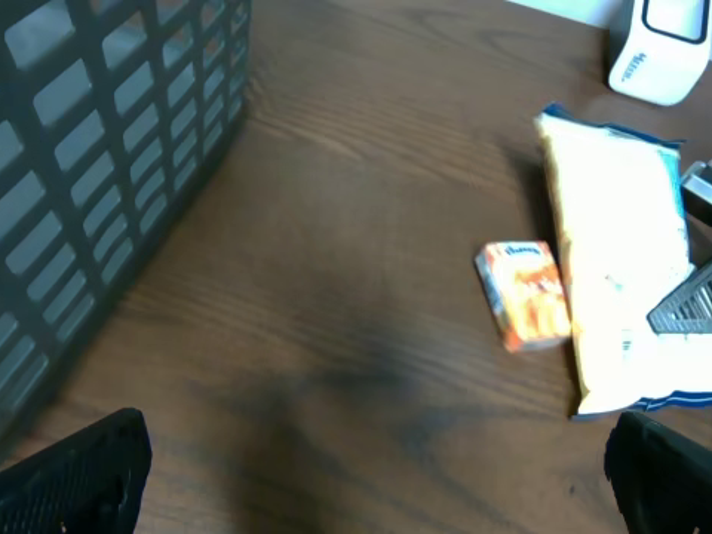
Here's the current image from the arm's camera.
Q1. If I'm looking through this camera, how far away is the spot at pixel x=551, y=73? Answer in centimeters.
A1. Its depth is about 50.8 centimeters.

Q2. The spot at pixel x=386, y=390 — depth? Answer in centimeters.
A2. The spot at pixel x=386, y=390 sits about 30.0 centimeters away.

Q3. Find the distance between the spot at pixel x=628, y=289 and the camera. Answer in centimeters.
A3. It's 32.0 centimeters away.

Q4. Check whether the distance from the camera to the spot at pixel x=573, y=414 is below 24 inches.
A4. yep

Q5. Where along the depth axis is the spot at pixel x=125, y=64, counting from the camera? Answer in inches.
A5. Somewhere near 7.8 inches.

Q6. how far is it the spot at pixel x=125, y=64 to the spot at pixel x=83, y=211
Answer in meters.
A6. I'd say 0.065 meters.

